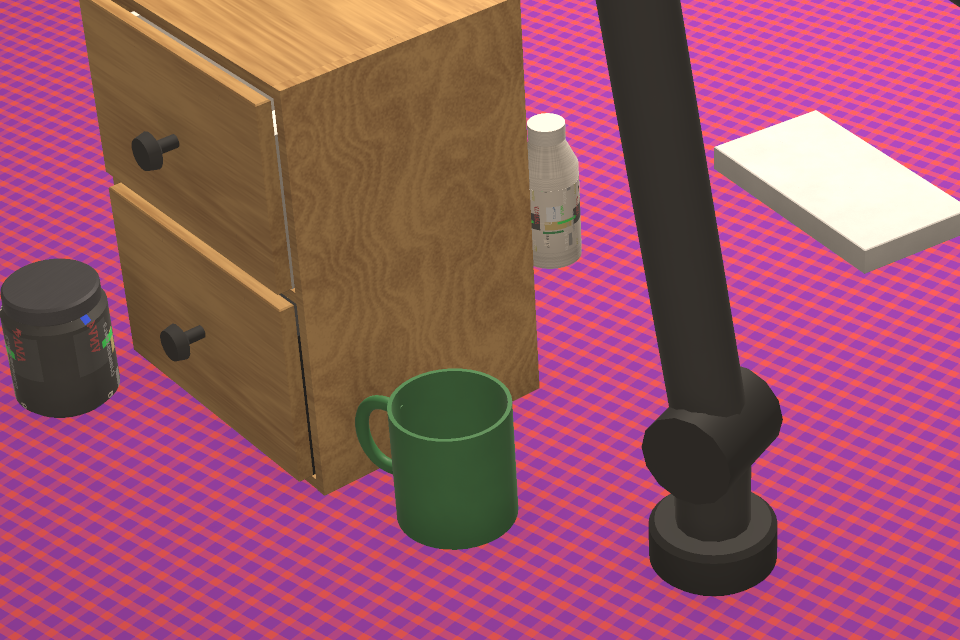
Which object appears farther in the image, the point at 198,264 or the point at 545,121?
the point at 545,121

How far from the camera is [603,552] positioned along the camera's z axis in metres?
1.723

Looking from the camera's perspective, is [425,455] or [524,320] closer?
[425,455]

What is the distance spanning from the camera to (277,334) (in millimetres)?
1726

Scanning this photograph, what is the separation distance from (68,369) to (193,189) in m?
0.201

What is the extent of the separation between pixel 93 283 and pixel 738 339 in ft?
1.604

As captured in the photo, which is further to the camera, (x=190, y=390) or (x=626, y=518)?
(x=190, y=390)

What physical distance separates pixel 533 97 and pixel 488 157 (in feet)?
1.708

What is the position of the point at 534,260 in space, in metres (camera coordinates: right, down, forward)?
(0.044, -0.048, 2.027)

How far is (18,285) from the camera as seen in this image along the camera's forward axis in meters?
1.864

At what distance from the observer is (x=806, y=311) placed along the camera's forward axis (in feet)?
6.416

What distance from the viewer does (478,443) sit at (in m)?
1.690

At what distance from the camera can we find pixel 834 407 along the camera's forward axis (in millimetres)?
1849

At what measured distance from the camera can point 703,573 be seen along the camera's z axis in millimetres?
1664

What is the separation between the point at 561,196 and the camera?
1991 mm

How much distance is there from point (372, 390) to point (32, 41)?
0.790 meters

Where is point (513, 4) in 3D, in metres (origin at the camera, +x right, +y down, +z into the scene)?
(0.023, -0.214, 1.709)
